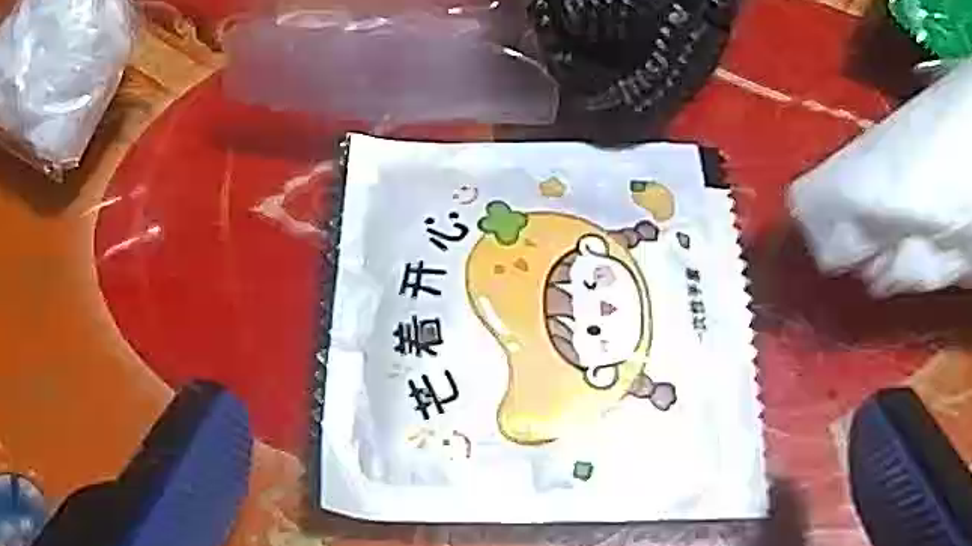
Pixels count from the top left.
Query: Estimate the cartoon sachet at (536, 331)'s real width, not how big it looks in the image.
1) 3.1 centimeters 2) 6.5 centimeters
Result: 2)
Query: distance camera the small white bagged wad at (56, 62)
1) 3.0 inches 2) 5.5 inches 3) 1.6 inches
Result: 2)
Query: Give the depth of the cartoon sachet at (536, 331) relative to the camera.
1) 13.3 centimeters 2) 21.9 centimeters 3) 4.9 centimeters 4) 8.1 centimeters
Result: 1)
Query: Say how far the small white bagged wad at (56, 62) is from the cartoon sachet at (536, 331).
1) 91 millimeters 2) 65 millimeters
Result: 1)
